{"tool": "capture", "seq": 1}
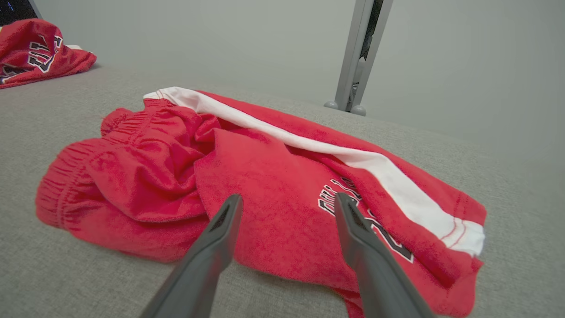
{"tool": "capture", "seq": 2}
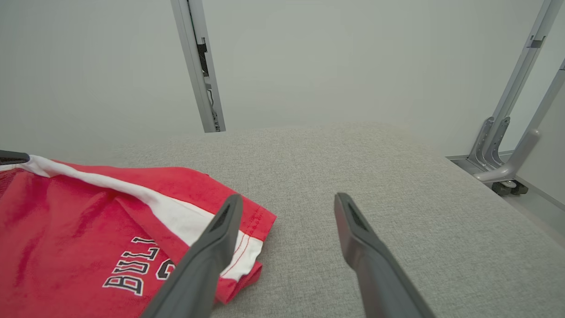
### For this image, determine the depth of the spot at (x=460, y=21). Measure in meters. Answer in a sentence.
The spot at (x=460, y=21) has a depth from the camera of 0.615m.

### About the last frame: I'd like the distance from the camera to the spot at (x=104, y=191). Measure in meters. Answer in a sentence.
The spot at (x=104, y=191) has a depth from the camera of 0.190m.

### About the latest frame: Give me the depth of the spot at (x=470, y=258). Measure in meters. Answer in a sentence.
From where the picture was taken, the spot at (x=470, y=258) is about 0.182m away.

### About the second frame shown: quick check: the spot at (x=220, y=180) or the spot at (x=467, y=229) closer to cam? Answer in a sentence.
Comparing the spot at (x=220, y=180) with the spot at (x=467, y=229), the nearer to the camera is the spot at (x=467, y=229).

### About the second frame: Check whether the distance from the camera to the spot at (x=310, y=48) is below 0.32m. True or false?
false

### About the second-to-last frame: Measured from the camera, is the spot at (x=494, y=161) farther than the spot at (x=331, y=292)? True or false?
true

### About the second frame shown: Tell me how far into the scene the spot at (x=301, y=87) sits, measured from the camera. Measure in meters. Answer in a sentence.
In camera coordinates, the spot at (x=301, y=87) has a depth of 0.678m.

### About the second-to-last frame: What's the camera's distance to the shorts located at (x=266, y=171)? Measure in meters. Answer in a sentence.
The shorts located at (x=266, y=171) has a depth from the camera of 0.144m.

